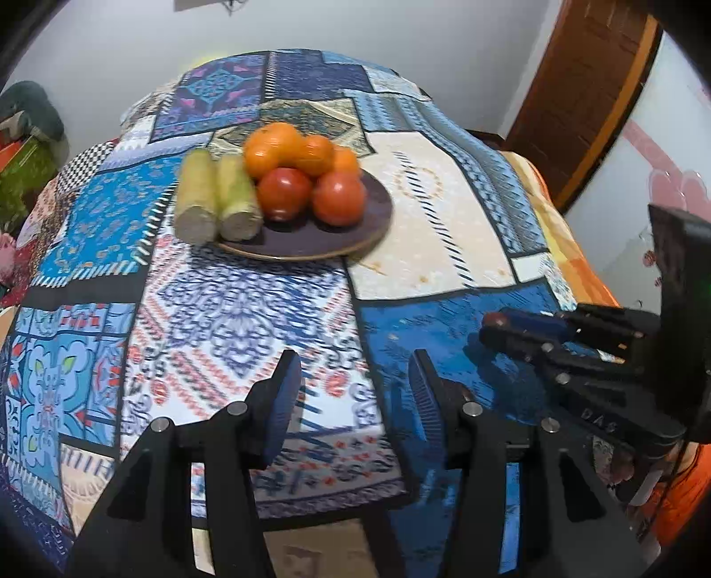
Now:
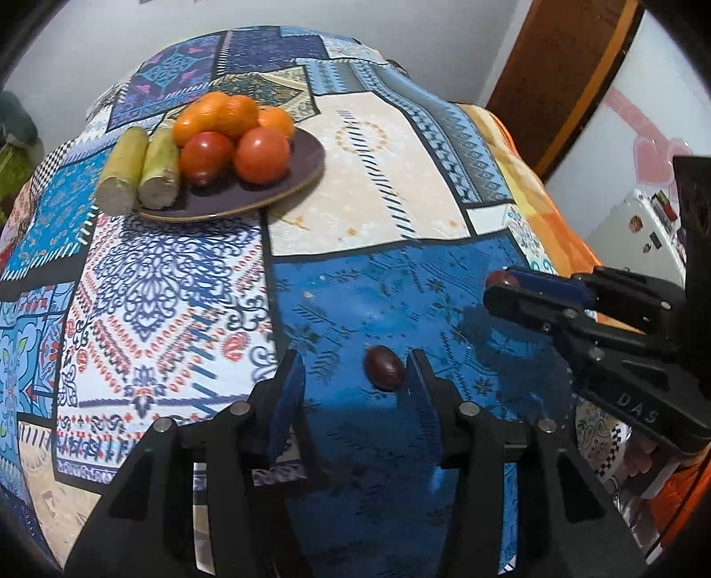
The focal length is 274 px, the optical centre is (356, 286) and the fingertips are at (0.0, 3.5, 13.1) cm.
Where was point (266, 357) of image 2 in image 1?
[365, 393]
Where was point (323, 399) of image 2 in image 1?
[413, 427]
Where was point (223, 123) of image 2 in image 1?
[303, 161]
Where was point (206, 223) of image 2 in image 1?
[290, 262]
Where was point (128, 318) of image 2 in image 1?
[217, 353]
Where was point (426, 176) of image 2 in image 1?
[477, 225]
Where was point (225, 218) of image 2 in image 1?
[311, 260]
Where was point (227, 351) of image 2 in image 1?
[329, 387]
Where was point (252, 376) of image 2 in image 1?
[353, 409]
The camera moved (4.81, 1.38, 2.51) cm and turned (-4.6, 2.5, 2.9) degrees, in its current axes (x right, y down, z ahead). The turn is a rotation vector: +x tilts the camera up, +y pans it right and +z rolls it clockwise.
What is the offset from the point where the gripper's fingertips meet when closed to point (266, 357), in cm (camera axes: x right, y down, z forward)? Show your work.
Same point in image 1: (365, 393)
Lens distortion: small
With the camera's turn undone = (365, 393) rotated by (4.6, -2.5, -2.9) degrees = (358, 368)
Shift in x = 358 - 266 = 92 px
Pixels from centre = 358 - 356 = 2 px
Depth = (focal length * move right - pixels from centre * move ahead) / shift = (274 * 4.81 - 2 * 2.51) / 92 = (1317.94 - 5.02) / 92 = 1312.92 / 92 = 14.3 cm
Right of the camera: about -5.0 cm
Down from the camera: about 3.9 cm
From the fingertips = (right, down, depth) - fingertips = (-5.0, 3.9, 14.3) - (0.0, 3.5, 13.1) = (-5.0, 0.4, 1.2) cm
Between the fingers? maybe
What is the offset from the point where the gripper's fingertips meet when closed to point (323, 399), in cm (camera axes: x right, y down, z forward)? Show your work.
Same point in image 1: (413, 427)
Lens distortion: too large to triangulate
Depth by eye: about 12.8 cm
Right of the camera: about -1.7 cm
Down from the camera: about 5.6 cm
From the fingertips = (right, down, depth) - fingertips = (-1.7, 5.6, 12.8) - (0.0, 3.5, 13.1) = (-1.7, 2.1, -0.3) cm
Between the fingers? no
